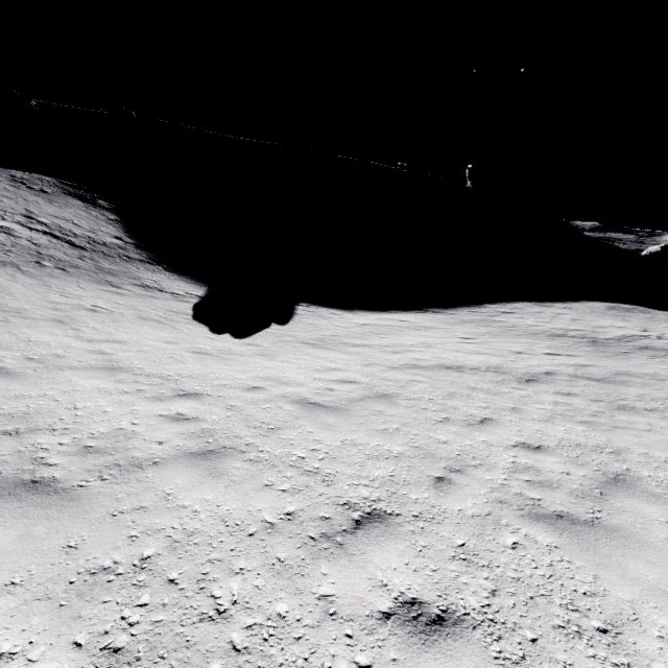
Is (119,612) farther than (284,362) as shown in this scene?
No

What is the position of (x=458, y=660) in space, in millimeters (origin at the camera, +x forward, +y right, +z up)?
(2295, 857, -2241)

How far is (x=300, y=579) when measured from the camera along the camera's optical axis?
2.77m

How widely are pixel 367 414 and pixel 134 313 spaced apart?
32.3ft

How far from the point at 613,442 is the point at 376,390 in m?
4.56

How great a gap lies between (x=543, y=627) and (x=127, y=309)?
13.7 metres

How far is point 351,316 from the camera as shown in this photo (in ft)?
61.5

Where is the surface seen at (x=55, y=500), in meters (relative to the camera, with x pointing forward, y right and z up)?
(3.24, -2.70, -1.62)

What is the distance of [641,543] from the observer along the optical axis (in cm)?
364

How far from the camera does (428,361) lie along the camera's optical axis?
37.0 feet

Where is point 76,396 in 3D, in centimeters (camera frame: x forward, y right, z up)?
(550, -423, -102)

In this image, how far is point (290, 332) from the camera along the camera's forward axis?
14.0 meters

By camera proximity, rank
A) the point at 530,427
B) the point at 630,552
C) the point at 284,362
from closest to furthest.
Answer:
the point at 630,552 < the point at 530,427 < the point at 284,362

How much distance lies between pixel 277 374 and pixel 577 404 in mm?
7413

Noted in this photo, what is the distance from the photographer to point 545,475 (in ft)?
16.0

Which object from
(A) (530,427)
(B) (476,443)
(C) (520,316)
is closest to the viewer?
(B) (476,443)

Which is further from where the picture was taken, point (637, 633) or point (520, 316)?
point (520, 316)

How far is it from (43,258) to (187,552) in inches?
737

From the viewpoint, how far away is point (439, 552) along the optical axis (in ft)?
10.6

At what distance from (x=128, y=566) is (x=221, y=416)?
2.81 metres

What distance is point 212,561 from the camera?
2834 millimetres

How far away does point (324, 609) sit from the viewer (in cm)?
256
